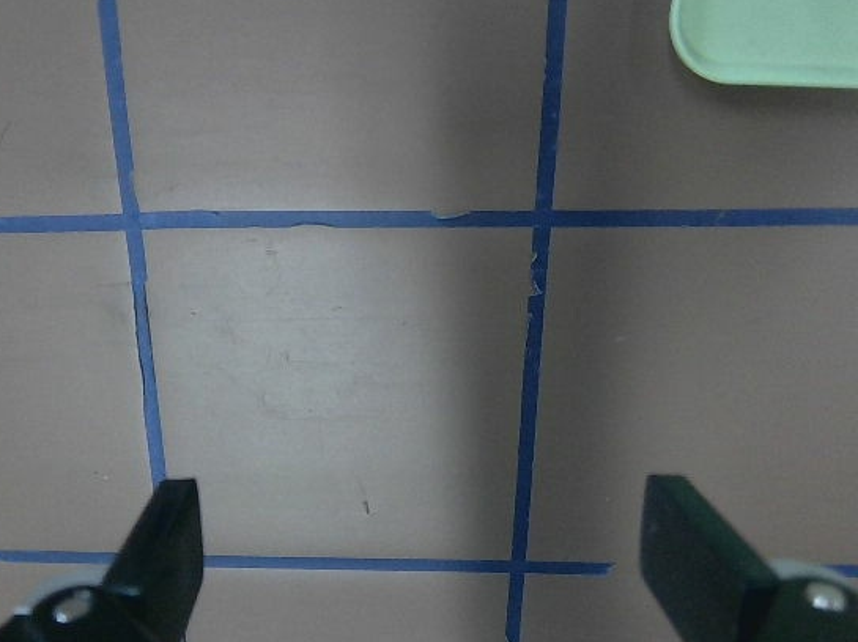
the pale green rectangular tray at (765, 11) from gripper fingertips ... 0.358 m
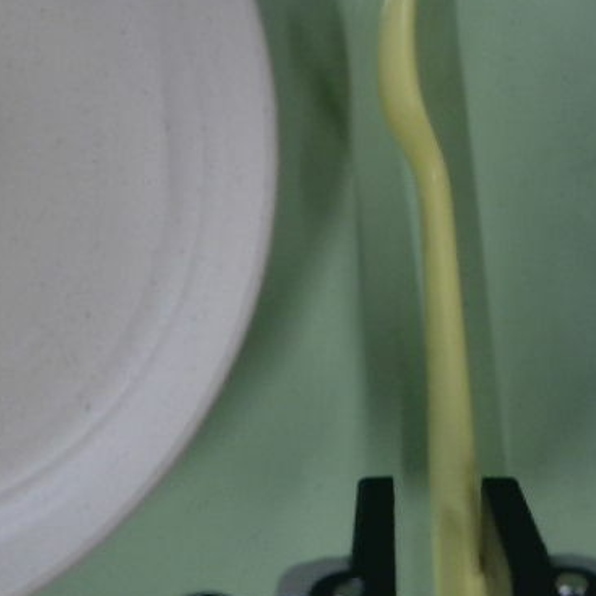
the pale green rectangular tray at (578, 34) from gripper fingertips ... 0.115 m
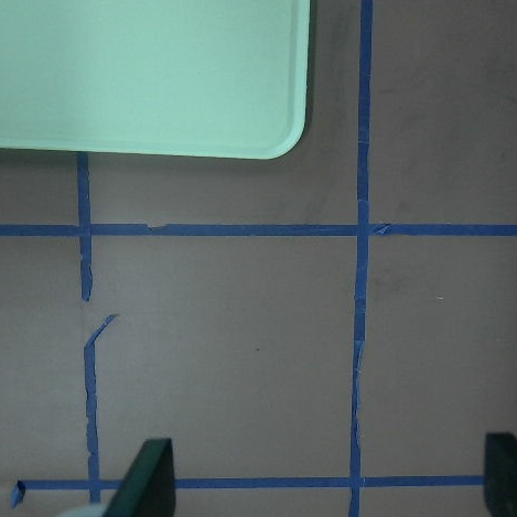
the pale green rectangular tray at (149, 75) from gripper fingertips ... 0.369 m
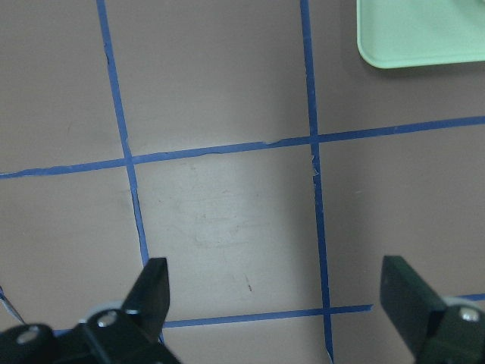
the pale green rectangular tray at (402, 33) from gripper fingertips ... 0.373 m
